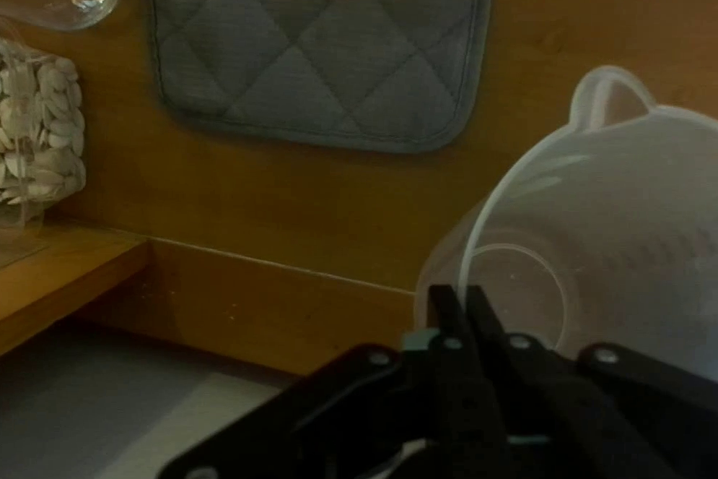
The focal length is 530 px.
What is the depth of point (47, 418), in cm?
37.4
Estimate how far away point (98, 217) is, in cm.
39.5
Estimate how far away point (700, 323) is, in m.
0.21
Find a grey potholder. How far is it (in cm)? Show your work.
Position in the image: (322, 68)
Edge pixels: (155, 71), (478, 71)
Span in pixels = 478 − 155 = 323 px
Actual span ≈ 20.4 cm
Depth = focal length × actual span / span in pixels = 530 × 20.4 / 323 = 33.5 cm
